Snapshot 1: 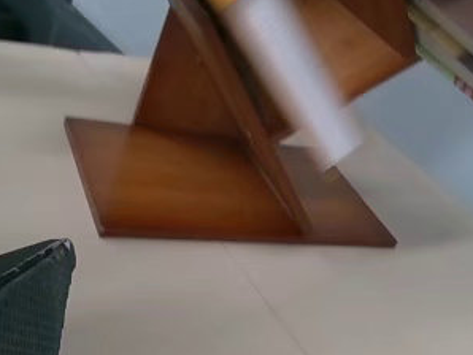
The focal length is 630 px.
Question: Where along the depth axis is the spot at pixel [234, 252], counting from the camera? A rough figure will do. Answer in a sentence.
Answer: The estimated depth of the spot at pixel [234, 252] from the camera is 50 cm.

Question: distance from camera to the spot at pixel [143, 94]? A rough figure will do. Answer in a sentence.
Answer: The z-distance from the camera to the spot at pixel [143, 94] is 59 cm.

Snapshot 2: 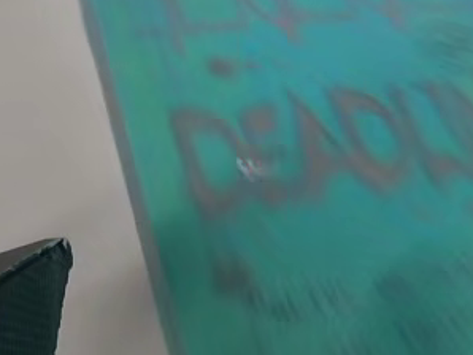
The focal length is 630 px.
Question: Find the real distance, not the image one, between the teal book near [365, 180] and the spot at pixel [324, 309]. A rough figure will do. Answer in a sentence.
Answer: As the crow flies, the teal book near [365, 180] to the spot at pixel [324, 309] is 4 cm.

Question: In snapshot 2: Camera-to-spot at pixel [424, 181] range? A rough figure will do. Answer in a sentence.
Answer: The spot at pixel [424, 181] lies at roughly 17 cm from the camera.

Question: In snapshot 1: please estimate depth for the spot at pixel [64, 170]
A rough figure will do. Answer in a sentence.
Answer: In camera coordinates, the spot at pixel [64, 170] has a depth of 51 cm.

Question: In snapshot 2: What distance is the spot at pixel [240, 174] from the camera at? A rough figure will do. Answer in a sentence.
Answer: The distance from the camera to the spot at pixel [240, 174] is 16 cm.

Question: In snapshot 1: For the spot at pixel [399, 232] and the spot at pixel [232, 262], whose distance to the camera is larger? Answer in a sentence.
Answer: Comparing the spot at pixel [232, 262] and the spot at pixel [399, 232], the more distant object is the spot at pixel [399, 232].

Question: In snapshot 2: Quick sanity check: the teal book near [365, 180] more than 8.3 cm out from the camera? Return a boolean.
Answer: True

